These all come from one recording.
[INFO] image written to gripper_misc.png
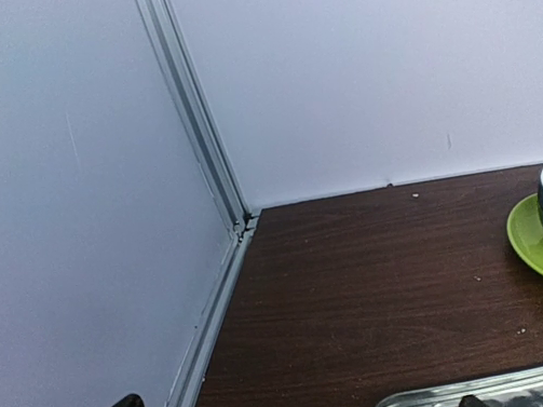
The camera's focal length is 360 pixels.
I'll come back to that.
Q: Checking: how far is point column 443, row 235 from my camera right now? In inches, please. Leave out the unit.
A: 13.2
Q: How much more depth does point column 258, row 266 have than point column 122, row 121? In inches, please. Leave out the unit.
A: 2.1
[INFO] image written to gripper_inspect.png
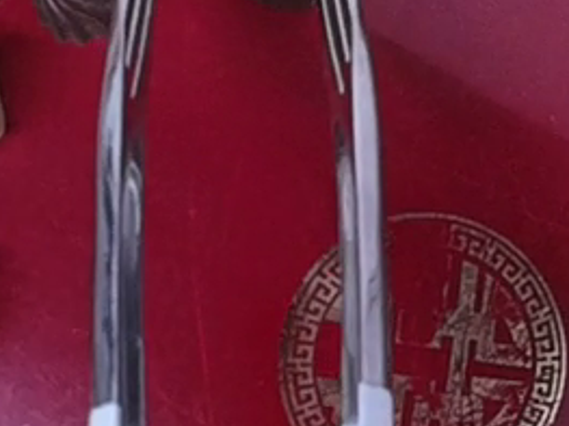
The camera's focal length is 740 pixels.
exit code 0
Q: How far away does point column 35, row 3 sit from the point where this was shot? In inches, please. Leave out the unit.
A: 6.7
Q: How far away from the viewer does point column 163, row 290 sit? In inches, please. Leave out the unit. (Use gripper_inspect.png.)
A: 6.6
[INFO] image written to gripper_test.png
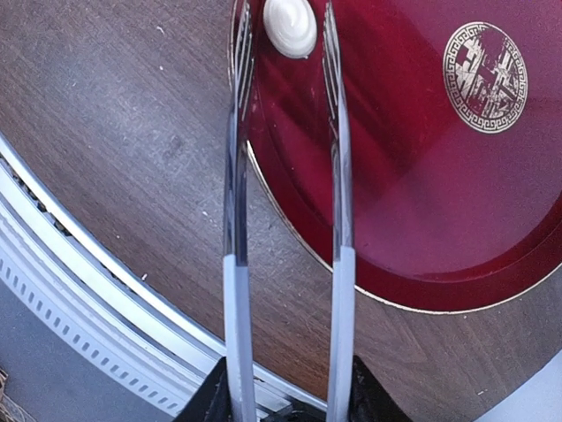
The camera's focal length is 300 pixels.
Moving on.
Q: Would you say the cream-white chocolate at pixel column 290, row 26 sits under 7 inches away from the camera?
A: yes
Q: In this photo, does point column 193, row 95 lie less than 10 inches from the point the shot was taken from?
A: yes
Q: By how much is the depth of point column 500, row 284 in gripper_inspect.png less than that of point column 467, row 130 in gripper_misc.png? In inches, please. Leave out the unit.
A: 10.0
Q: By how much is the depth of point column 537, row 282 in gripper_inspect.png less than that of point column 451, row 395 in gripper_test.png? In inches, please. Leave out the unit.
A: 2.7
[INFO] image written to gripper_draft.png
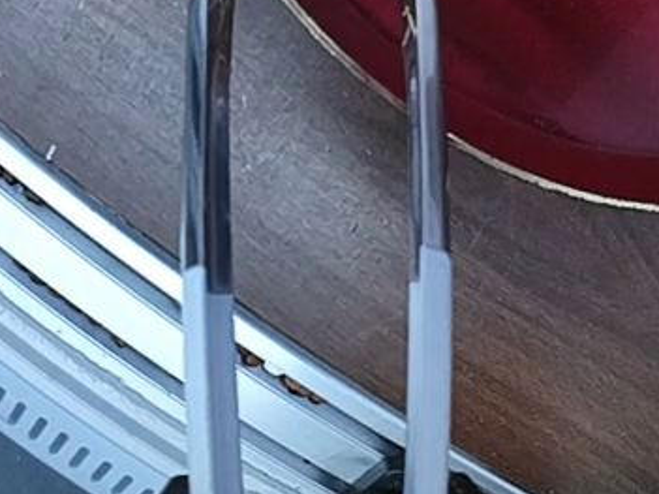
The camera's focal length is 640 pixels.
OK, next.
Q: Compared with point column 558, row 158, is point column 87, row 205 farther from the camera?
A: yes
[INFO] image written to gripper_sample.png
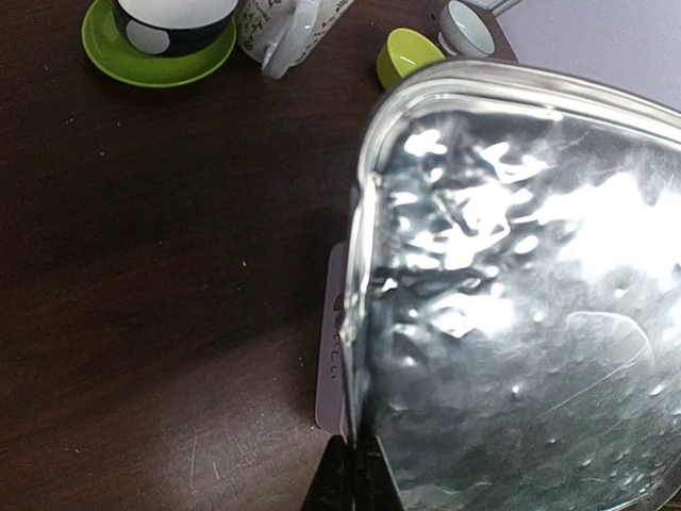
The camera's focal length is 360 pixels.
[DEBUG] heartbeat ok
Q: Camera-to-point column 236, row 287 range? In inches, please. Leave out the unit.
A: 11.1
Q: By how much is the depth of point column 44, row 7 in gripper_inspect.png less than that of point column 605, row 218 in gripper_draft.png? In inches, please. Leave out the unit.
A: 1.4
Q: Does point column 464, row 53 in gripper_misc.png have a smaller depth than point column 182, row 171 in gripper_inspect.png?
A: no
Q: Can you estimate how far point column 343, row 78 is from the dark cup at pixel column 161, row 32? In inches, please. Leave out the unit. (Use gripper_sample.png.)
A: 8.7
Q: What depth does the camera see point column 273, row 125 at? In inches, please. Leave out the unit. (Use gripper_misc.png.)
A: 18.9
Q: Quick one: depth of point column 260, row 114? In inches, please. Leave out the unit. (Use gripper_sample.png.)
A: 12.4
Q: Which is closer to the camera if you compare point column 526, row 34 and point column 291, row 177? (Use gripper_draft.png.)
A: point column 526, row 34
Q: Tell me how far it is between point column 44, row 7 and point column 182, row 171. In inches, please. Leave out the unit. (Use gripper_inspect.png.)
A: 2.1
